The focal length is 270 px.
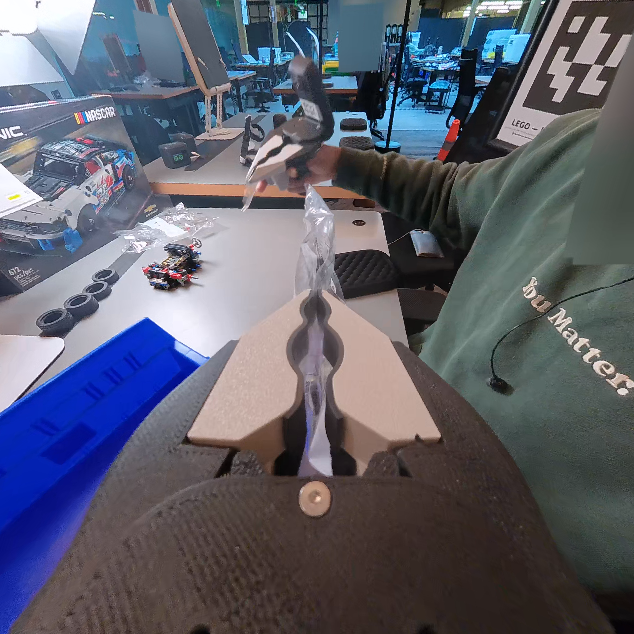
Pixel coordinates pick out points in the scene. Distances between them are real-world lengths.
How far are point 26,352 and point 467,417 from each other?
597 mm

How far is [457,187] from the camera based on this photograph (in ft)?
1.477

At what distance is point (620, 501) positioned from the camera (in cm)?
18.4

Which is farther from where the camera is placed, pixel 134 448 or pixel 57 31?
pixel 57 31

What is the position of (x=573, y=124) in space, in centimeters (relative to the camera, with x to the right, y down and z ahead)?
(29.1, -21.9, 30.2)

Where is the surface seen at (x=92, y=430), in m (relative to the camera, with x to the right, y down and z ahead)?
(-0.258, 0.131, 0.306)

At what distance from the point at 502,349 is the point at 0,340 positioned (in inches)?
28.43

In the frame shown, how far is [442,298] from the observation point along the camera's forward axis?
0.595 meters

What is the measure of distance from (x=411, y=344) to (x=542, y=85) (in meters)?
0.611

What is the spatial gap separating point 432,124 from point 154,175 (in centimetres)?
566.4

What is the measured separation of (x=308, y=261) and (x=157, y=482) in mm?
125

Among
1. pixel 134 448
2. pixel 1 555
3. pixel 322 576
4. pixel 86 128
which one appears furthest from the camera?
pixel 86 128

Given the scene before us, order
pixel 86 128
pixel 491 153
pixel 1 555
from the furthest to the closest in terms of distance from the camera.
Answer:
1. pixel 491 153
2. pixel 86 128
3. pixel 1 555

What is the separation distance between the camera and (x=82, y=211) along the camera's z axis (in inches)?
22.96

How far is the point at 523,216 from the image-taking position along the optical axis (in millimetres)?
319

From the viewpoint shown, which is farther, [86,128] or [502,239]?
[86,128]

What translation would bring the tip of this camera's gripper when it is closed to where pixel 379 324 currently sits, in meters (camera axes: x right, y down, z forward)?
(0.106, 0.028, 0.299)

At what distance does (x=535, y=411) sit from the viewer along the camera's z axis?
243 millimetres

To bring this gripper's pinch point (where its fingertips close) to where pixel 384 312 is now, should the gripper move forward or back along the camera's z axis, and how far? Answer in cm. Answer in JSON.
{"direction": "forward", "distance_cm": 31.7}

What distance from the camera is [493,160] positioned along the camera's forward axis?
0.404 metres

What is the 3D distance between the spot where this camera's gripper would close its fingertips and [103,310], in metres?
0.508

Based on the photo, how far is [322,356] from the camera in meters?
0.151

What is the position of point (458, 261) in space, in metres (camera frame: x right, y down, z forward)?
(0.510, -0.200, 0.960)

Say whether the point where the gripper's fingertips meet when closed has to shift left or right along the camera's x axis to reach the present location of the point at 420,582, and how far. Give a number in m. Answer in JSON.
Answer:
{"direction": "right", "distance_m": 0.016}

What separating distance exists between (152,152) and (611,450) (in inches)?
174.73

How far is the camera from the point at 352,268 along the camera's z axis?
531 millimetres

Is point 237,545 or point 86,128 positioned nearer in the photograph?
point 237,545
